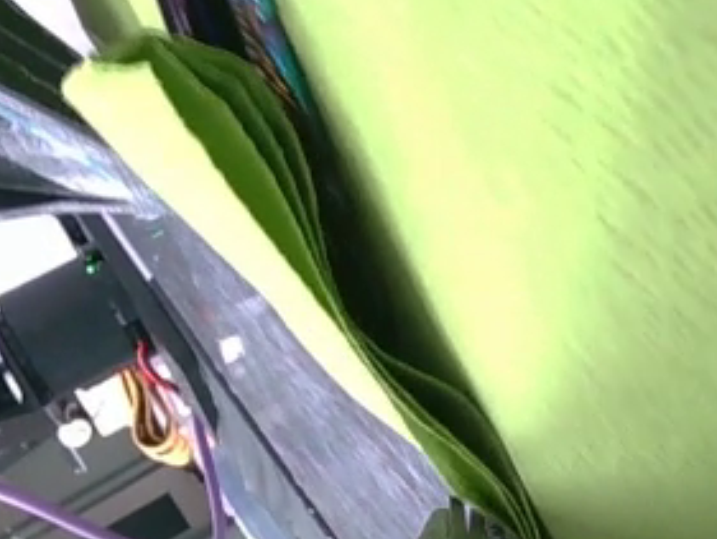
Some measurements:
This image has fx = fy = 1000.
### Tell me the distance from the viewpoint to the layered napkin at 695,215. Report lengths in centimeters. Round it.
It's roughly 8 centimeters from the lens.

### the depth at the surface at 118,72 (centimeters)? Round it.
Close to 13 centimeters.

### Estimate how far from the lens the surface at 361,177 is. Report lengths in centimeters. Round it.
13 centimeters, roughly.

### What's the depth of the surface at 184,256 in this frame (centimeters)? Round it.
Depth: 33 centimeters.

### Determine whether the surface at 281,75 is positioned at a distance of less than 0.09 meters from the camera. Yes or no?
no

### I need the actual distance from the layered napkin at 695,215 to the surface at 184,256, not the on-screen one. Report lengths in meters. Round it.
I'd say 0.27 meters.

